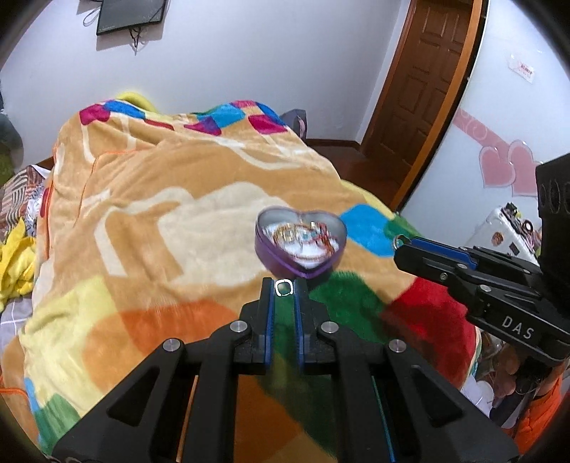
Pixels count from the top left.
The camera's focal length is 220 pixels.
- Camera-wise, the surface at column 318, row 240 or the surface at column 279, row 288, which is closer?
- The surface at column 279, row 288, by the look of it.
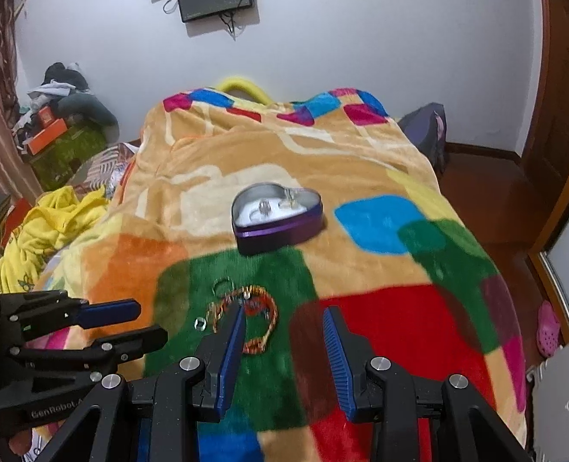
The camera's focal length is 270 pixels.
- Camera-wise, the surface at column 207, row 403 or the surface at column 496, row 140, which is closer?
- The surface at column 207, row 403, by the look of it.
